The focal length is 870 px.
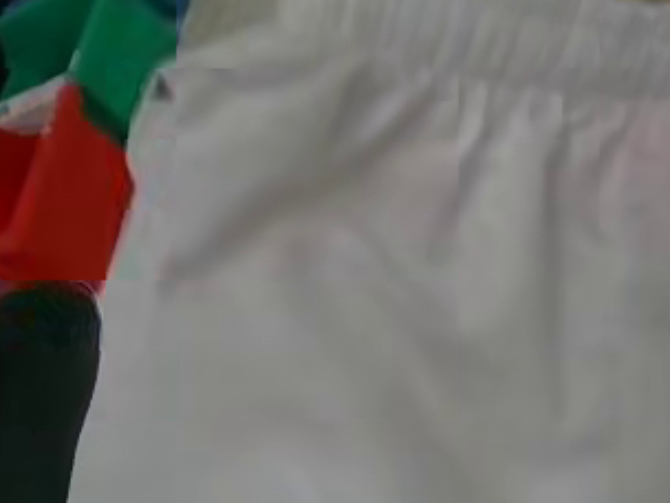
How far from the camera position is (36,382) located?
79 mm

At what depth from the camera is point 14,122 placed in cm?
58.1

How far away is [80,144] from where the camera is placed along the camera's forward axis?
1.821 feet

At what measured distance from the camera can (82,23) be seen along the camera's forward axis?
0.671 m

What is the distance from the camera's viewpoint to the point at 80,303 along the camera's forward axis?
0.323 ft

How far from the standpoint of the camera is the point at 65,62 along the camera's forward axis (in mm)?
705

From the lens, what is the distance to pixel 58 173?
21.01 inches

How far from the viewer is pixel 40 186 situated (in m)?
0.520

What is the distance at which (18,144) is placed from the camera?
602 millimetres
